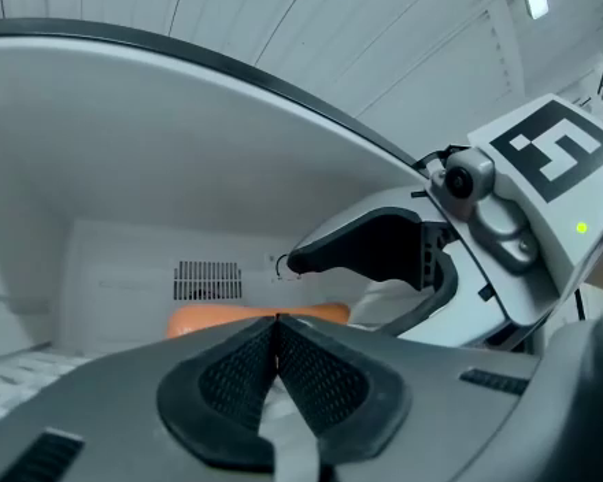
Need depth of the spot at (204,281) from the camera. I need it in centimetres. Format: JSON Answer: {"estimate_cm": 23.4}
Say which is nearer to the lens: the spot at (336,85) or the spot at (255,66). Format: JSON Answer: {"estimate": "spot at (255,66)"}
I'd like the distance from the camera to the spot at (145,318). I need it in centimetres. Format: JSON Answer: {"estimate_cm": 18.1}
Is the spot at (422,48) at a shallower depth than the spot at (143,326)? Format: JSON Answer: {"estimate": false}
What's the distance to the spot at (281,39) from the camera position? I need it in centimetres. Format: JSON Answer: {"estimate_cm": 113.0}
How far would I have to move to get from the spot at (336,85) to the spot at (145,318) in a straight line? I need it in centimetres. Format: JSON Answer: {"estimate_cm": 217.5}
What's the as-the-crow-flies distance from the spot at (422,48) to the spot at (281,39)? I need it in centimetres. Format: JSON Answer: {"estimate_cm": 125.5}
